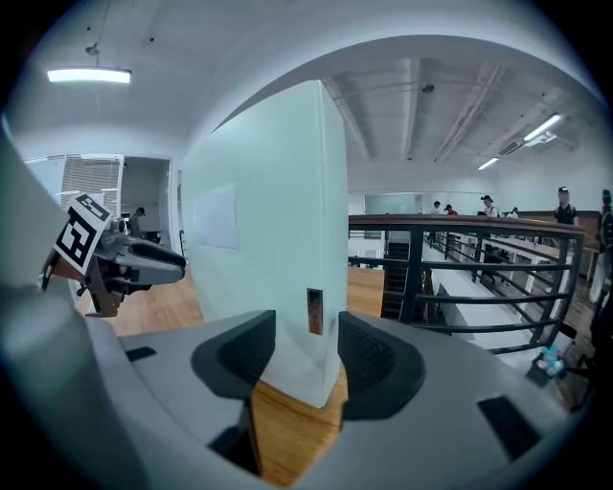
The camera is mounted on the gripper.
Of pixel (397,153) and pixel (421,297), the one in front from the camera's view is pixel (421,297).
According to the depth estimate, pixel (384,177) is 18.6 ft from the camera.
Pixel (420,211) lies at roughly 19.0 ft from the camera.
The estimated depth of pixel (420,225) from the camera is 1.8 ft.
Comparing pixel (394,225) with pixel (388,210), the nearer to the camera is pixel (394,225).
